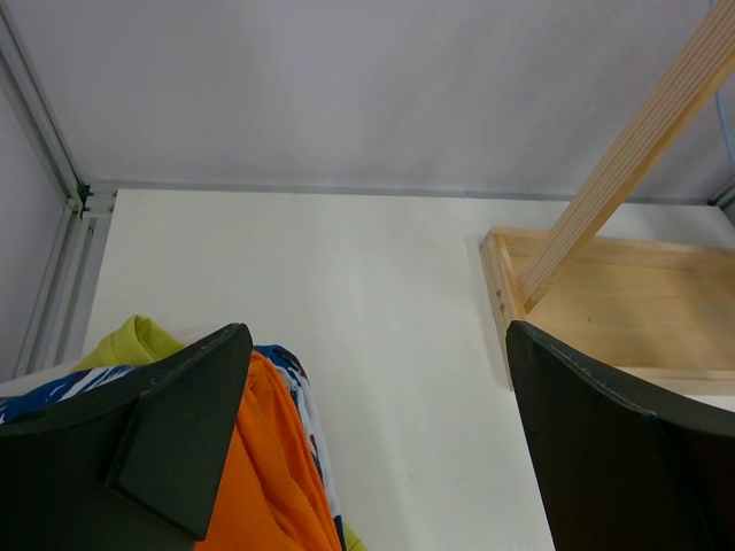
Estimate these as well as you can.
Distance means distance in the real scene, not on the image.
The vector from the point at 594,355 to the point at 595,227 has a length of 230 millimetres.
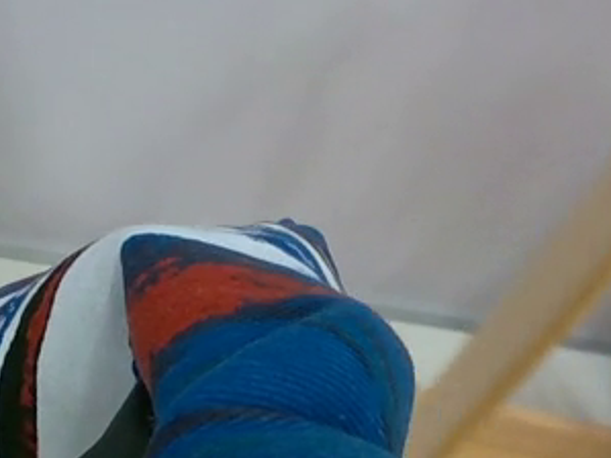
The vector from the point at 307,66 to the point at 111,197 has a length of 208 millimetres.
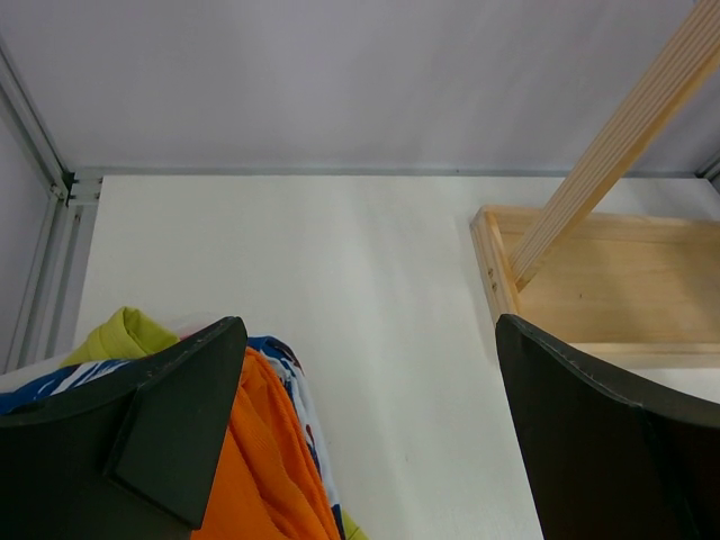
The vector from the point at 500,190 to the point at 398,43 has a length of 306 millimetres.
